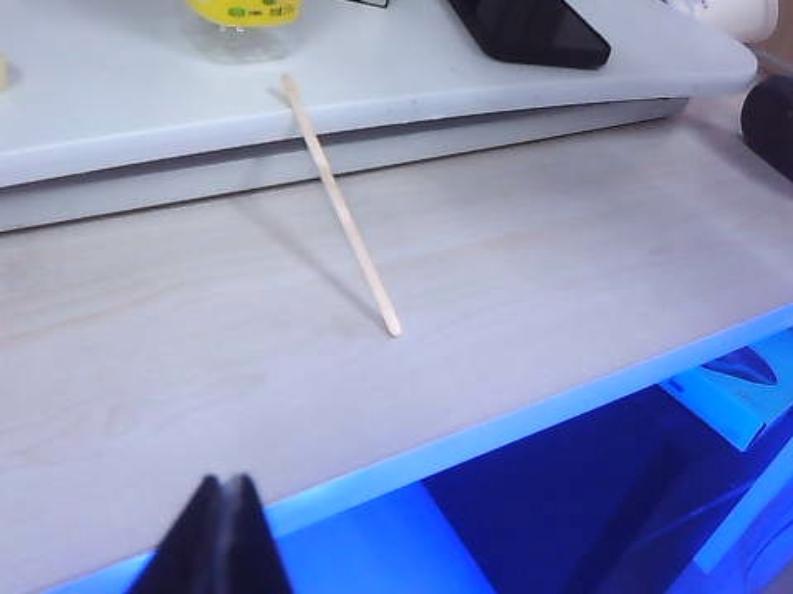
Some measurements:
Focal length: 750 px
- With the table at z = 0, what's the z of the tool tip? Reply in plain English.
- The drop is 9.8 cm.
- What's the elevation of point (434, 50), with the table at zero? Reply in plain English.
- Its height is 0.0 cm.
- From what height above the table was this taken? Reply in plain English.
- The camera is at 18.5 cm.
